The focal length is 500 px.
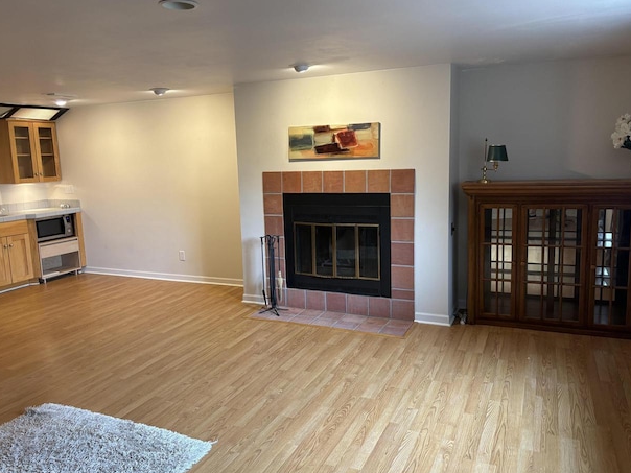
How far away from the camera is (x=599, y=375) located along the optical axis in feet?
11.0

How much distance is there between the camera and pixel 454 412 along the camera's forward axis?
293 cm

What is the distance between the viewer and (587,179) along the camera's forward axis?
13.9ft

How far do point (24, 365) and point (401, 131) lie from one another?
3531 mm

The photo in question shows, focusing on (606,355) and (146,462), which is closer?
(146,462)

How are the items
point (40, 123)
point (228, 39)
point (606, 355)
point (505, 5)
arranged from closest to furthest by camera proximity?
point (505, 5) < point (228, 39) < point (606, 355) < point (40, 123)

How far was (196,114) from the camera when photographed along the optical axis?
568cm

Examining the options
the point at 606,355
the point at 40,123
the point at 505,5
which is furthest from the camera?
the point at 40,123

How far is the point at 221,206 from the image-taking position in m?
5.77

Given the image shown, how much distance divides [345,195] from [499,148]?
1375mm

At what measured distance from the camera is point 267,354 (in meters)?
3.86

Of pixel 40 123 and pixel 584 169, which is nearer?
pixel 584 169

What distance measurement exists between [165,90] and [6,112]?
231 centimetres

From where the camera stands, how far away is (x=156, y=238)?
625cm

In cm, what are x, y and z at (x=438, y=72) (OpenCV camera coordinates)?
(101, -135, 409)

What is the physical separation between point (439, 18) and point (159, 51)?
5.82ft

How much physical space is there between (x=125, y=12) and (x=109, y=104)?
13.8 feet

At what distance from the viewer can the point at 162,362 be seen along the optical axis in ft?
12.3

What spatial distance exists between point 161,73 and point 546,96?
3242mm

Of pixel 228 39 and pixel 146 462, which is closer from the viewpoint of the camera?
pixel 146 462

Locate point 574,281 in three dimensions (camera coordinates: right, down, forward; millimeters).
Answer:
(2085, 362, 4049)

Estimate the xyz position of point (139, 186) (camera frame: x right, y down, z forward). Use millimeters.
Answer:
(-2205, -629, 6230)

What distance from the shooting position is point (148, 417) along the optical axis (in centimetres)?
295
